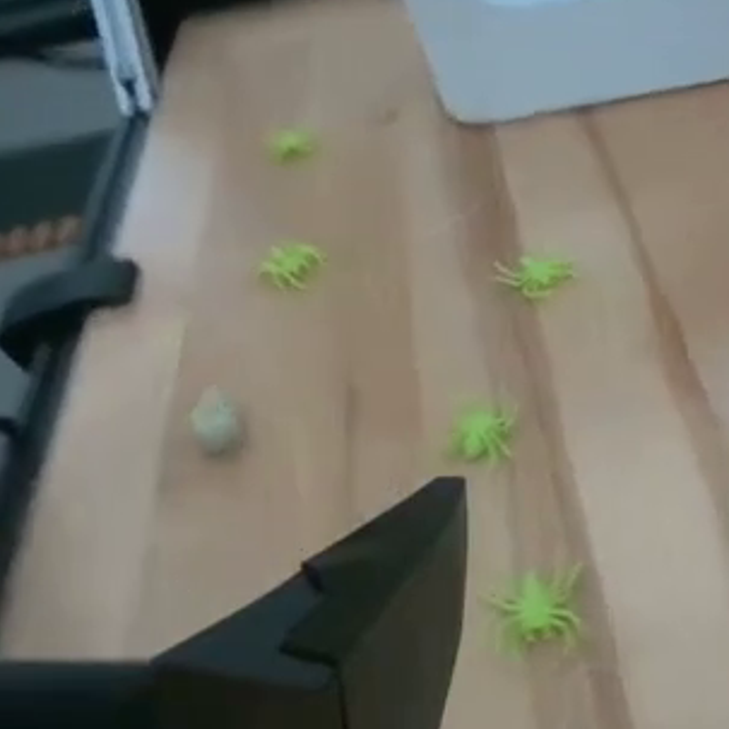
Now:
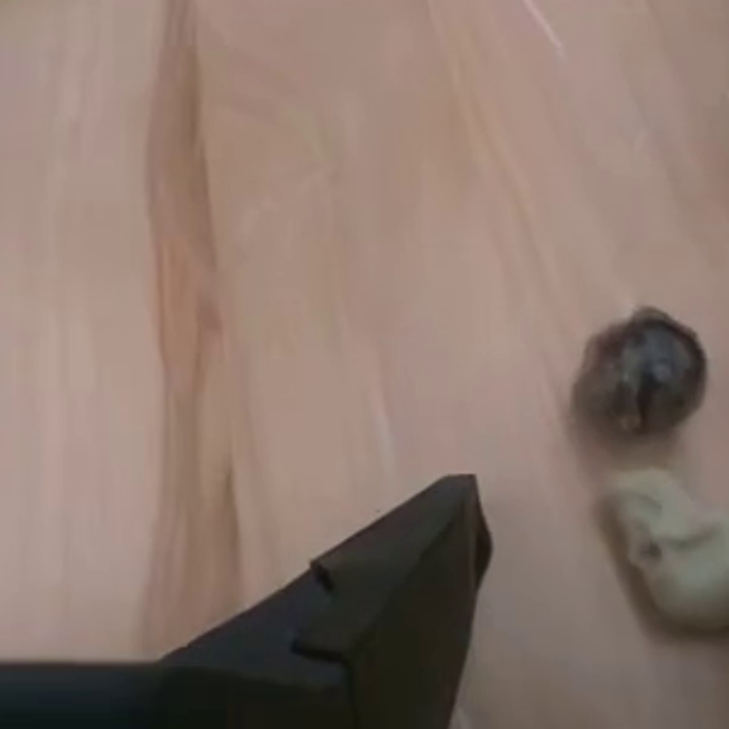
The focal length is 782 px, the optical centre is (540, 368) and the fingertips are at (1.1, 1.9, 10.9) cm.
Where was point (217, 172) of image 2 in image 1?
[704, 374]
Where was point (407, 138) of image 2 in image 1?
out of view
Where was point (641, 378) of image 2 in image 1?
out of view
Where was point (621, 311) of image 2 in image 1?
out of view
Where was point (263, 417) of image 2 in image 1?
out of view
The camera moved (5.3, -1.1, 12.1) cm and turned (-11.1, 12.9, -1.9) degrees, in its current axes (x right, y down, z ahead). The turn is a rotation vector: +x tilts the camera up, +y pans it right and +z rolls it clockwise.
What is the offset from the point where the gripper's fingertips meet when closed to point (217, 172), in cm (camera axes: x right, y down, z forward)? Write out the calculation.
Match in image 1: (704, 374)
Lens distortion: small
Without the rotation = (704, 374) rotated by (11.1, -12.9, 1.9) degrees = (529, 224)
Shift in x = 529 - 217 = 312 px
Pixels from centre = 529 - 540 = -11 px
Depth = (focal length * move right - pixels from centre * move ahead) / shift = (782 * 5.3 - (-11) * 12.1) / 312 = (4144.6 - (-133.1)) / 312 = 4277.7 / 312 = 13.7 cm
Right of the camera = (x - centre x) * depth / focal length = (217 - 540) * 13.7 / 782 = -5.7 cm
Down from the camera = (y - centre y) * depth / focal length = (172 - 368) * 13.7 / 782 = -3.4 cm
Offset = (right, down, depth) - fingertips = (-5.7, -3.4, 13.7) - (1.1, 1.9, 10.9) = (-6.8, -5.3, 2.8) cm
Between the fingers? no
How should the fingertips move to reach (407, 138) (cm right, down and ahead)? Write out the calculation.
Match in image 1: out of view, so can't triangulate
Depth by eye: about 14.1 cm
Right of the camera = (x - centre x) * depth / focal length = (407 - 540) * 14.1 / 782 = -2.4 cm
Down from the camera = (y - centre y) * depth / focal length = (138 - 368) * 14.1 / 782 = -4.1 cm
Offset = (right, down, depth) - fingertips = (-2.4, -4.1, 14.1) - (1.1, 1.9, 10.9) = (-3.5, -6.0, 3.2) cm
Between the fingers? no
